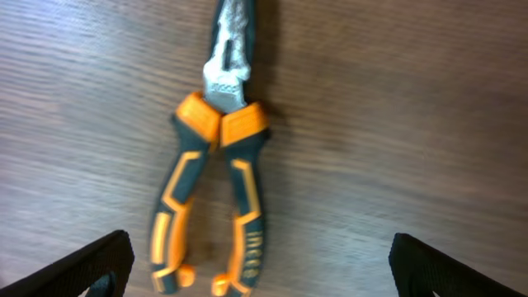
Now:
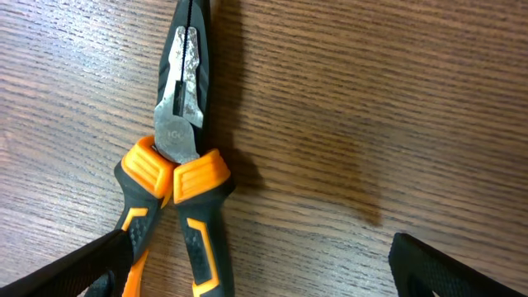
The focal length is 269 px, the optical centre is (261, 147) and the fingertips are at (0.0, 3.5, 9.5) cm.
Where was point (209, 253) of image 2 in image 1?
[251, 190]
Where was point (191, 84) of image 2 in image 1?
[239, 42]
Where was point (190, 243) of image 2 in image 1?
[236, 181]
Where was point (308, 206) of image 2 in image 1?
[332, 149]
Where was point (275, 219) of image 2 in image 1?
[303, 162]
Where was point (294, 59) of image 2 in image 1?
[319, 19]
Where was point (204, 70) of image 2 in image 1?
[250, 29]
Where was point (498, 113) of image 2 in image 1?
[491, 58]
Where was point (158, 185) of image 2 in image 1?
[209, 131]
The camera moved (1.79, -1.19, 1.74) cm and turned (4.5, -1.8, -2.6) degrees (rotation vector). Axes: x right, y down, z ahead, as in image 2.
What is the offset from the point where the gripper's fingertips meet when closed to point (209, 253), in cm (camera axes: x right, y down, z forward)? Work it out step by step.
In image 1: (251, 190)
Lens distortion: small
With the camera's turn undone = (251, 190) rotated by (-4.5, 1.8, 2.6) degrees = (257, 212)
Shift in x = 257 - 209 = 48 px
Pixels from centre = 257 - 261 = -4 px
Depth = (focal length * move right - pixels from centre * move ahead) / shift = (269 * 1.79 - (-4) * 1.74) / 48 = (481.51 - (-6.96)) / 48 = 488.47 / 48 = 10.2 cm
Right of the camera = (x - centre x) * depth / focal length = (209 - 261) * 10.2 / 269 = -2.0 cm
Down from the camera = (y - centre y) * depth / focal length = (253 - 147) * 10.2 / 269 = 4.0 cm
From the fingertips = (right, down, depth) - fingertips = (-2.0, 4.0, 10.2) - (0.0, 3.5, 9.5) = (-2.0, 0.5, 0.7) cm
Would the fingertips close on that exact spot? yes
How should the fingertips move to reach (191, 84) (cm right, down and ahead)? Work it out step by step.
In image 1: (239, 42)
Lens distortion: small
With the camera's turn undone = (239, 42) rotated by (-4.5, 1.8, 2.6) degrees = (252, 65)
Shift in x = 252 - 191 = 61 px
Pixels from centre = 252 - 261 = -9 px
Depth = (focal length * move right - pixels from centre * move ahead) / shift = (269 * 1.79 - (-9) * 1.74) / 61 = (481.51 - (-15.66)) / 61 = 497.17 / 61 = 8.2 cm
Right of the camera = (x - centre x) * depth / focal length = (191 - 261) * 8.2 / 269 = -2.1 cm
Down from the camera = (y - centre y) * depth / focal length = (84 - 147) * 8.2 / 269 = -1.9 cm
From the fingertips = (right, down, depth) - fingertips = (-2.1, -1.9, 8.2) - (0.0, 3.5, 9.5) = (-2.1, -5.4, -1.3) cm
Would the fingertips close on that exact spot? no
